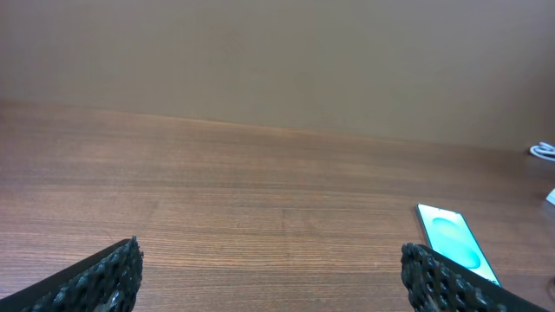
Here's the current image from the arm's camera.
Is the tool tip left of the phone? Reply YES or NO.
YES
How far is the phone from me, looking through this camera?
Approximately 373 mm
